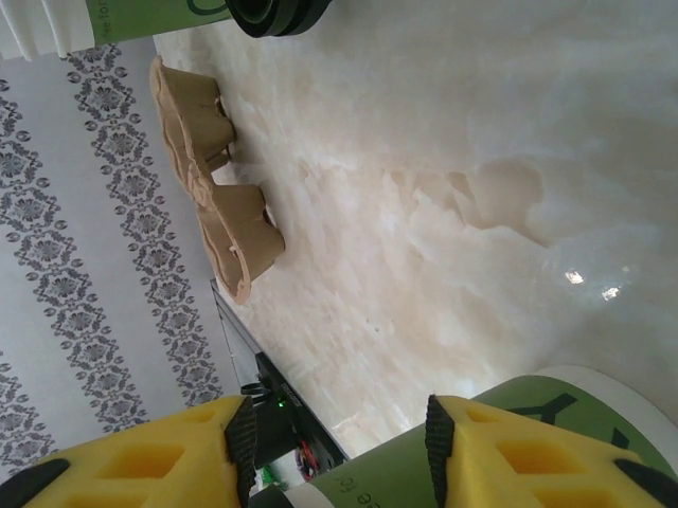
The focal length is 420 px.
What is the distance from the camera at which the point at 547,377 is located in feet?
0.466

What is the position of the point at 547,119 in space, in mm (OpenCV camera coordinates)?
(60, -40, 120)

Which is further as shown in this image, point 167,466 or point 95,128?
point 95,128

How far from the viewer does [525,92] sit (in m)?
0.123

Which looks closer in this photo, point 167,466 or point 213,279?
point 167,466

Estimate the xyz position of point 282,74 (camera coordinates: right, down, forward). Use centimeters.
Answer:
(-3.4, -11.1, 25.0)

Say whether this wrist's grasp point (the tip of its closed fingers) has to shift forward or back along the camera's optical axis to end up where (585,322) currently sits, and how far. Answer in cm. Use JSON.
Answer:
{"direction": "forward", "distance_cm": 3.7}

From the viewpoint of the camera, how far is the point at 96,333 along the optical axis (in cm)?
64.0

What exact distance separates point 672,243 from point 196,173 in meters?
0.314

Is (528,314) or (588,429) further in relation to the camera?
(528,314)

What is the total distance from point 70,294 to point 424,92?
62.5 cm

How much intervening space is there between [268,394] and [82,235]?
1.143 feet

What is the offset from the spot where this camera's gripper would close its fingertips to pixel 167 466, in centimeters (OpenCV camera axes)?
(-2.9, 0.0, -2.4)

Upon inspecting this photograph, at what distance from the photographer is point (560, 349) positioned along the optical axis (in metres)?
0.142

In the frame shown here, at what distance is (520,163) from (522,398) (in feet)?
0.246

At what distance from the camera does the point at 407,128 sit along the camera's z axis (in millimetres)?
172

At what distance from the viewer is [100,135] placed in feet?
1.832

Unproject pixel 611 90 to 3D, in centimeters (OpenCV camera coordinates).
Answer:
(6.8, -4.2, 10.3)

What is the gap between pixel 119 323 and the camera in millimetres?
653

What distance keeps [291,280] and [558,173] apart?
259 mm

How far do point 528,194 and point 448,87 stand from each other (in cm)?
4.8

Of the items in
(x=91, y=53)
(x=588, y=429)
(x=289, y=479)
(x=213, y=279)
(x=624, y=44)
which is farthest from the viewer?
(x=213, y=279)

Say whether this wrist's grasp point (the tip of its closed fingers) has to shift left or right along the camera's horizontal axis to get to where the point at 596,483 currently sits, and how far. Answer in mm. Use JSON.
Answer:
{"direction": "right", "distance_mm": 35}

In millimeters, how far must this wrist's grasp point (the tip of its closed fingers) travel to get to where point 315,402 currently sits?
339

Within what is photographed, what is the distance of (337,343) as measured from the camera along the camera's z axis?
313 mm

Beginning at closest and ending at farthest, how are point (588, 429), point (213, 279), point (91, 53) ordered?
point (588, 429), point (91, 53), point (213, 279)

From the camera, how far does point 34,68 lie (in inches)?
19.71
